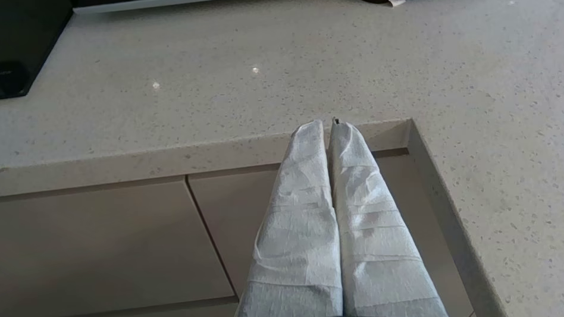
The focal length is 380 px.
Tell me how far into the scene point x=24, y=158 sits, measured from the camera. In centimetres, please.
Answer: 34.4
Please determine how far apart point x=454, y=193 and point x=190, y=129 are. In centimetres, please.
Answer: 23.2
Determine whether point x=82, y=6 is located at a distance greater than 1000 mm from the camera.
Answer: no
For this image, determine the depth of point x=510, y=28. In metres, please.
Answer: 0.427
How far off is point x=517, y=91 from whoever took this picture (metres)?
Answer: 0.360
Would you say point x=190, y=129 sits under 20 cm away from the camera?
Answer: no
